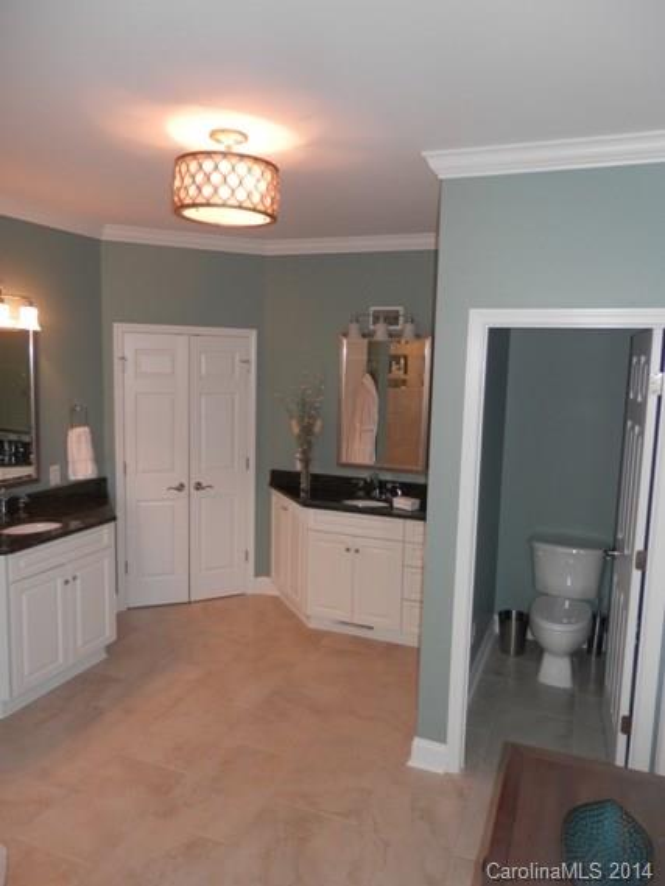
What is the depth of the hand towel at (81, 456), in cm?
425.8
